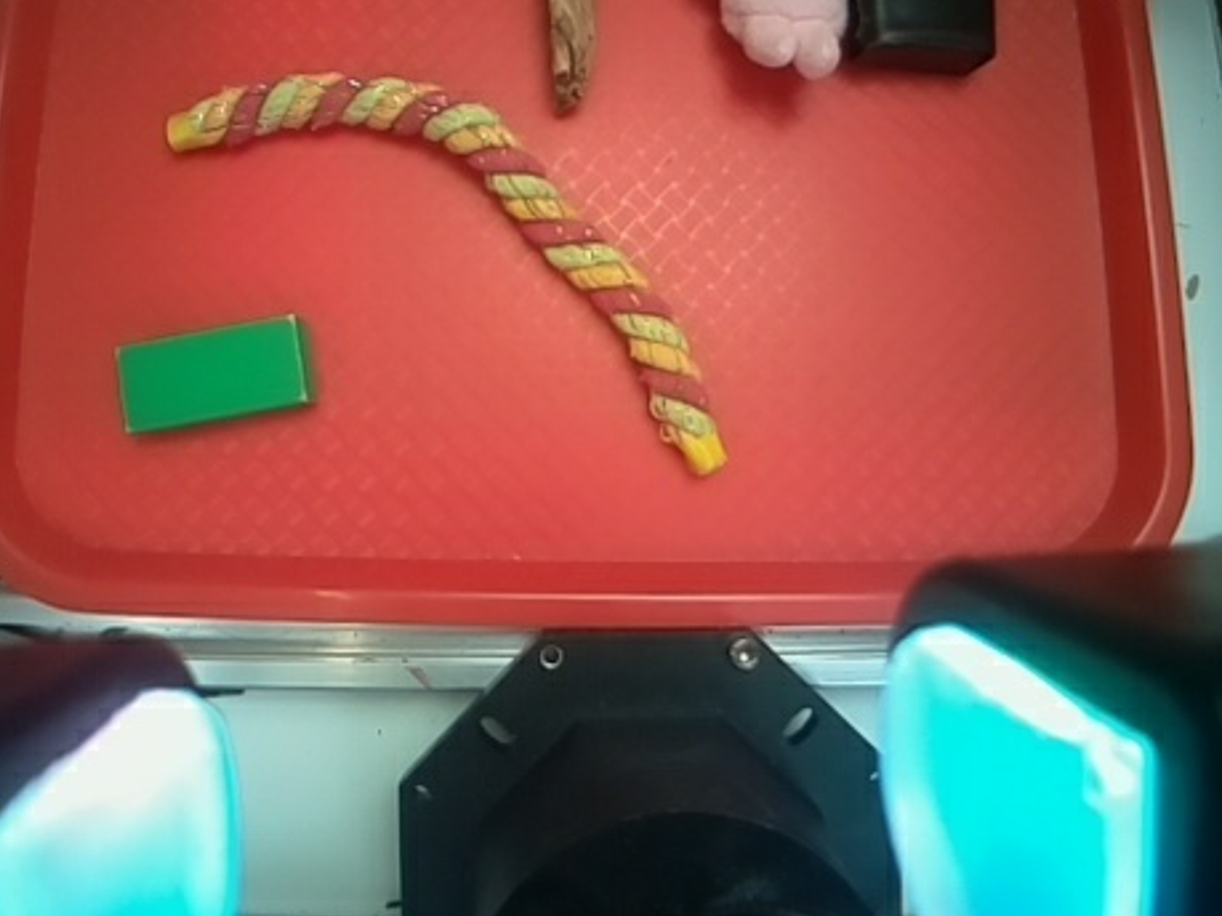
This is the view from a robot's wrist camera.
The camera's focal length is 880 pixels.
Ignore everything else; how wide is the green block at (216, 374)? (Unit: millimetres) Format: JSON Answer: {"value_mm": 28}
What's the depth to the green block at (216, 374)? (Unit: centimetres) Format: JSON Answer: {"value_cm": 27.3}
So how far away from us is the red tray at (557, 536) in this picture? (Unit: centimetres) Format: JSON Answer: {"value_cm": 27.9}
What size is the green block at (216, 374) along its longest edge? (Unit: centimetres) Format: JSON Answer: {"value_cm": 6.2}
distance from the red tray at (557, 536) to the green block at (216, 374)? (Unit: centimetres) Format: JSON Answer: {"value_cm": 11.9}
